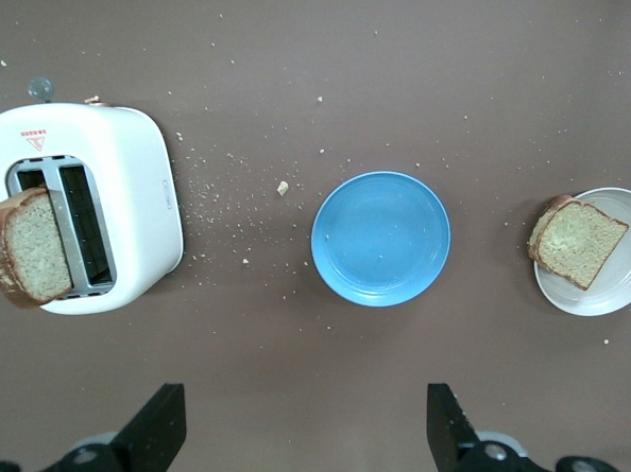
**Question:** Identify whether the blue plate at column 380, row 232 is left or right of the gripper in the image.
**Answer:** Right.

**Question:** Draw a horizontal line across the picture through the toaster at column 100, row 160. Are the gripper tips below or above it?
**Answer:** Below.

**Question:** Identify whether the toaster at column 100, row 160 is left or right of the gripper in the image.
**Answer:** Left.

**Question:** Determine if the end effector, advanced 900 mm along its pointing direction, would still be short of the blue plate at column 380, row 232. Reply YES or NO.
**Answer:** NO.

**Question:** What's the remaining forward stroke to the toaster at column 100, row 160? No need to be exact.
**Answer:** 254 mm.

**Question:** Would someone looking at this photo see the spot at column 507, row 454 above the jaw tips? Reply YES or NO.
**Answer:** NO.

